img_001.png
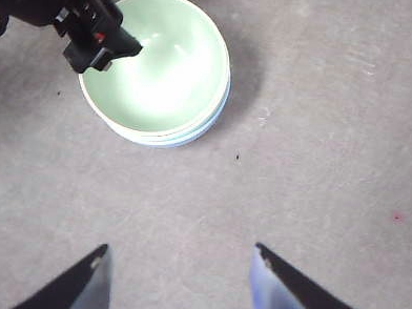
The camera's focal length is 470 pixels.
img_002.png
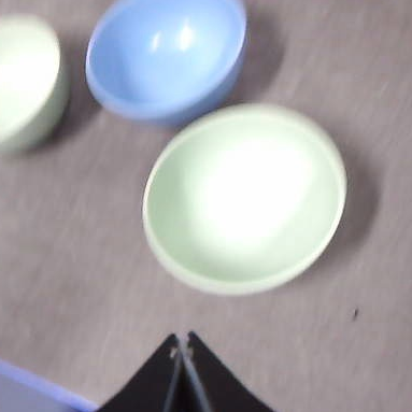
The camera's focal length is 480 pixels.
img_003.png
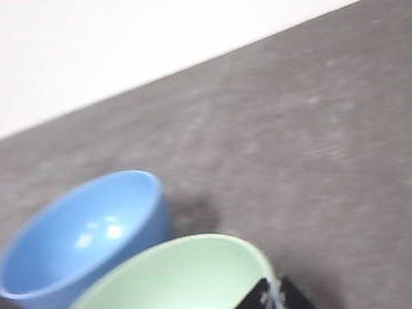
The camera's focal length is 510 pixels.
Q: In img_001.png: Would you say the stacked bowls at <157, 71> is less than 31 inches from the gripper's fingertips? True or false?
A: true
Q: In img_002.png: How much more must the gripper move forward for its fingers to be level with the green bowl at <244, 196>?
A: The forward offset of the green bowl at <244, 196> from the gripper's fingertips along the tool axis is 10.1 inches.
